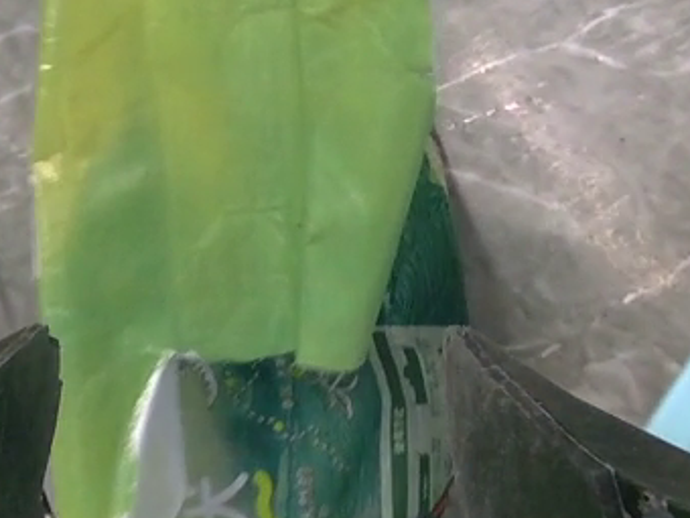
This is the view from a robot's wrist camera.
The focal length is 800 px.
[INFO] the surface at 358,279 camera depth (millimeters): 206
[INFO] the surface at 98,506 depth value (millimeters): 209
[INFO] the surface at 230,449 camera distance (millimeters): 259
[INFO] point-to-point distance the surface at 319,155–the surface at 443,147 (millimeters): 191
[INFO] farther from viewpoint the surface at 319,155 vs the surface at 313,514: surface at 313,514
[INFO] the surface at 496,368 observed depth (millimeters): 122
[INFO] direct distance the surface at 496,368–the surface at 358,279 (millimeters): 87
